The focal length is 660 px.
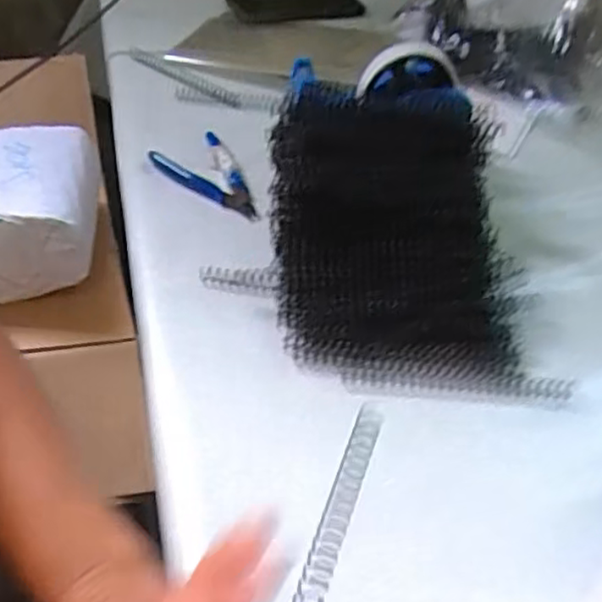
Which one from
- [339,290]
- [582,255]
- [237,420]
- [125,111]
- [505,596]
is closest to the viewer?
[505,596]

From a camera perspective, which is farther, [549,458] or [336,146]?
[336,146]

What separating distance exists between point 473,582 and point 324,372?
157mm

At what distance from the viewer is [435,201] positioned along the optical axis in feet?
1.656

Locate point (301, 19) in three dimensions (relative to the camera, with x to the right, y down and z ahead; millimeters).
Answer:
(-4, -357, 904)

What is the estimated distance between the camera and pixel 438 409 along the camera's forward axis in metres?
0.435

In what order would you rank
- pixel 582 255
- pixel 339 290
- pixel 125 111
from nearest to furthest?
pixel 339 290 < pixel 582 255 < pixel 125 111

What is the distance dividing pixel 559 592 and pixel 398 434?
12.1 centimetres

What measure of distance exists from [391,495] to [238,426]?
10.0 centimetres

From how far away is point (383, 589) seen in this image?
33.6 cm

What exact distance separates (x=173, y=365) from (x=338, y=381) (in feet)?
0.363

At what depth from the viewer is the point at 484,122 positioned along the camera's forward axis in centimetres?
53.9

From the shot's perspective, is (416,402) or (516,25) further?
(516,25)

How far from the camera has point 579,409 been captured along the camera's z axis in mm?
448

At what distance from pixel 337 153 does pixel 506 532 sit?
0.901 ft

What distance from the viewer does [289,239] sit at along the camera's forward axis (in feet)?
1.617

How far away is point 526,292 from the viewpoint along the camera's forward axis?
0.497m

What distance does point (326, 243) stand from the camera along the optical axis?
0.483 meters

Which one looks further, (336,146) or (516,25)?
(516,25)

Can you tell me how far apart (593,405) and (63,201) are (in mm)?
461

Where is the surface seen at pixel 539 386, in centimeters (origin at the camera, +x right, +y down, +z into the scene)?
(15.5, 5.8, 45.0)

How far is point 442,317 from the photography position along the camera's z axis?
0.472 metres

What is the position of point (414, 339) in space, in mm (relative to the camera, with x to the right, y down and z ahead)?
(76, 27, 460)
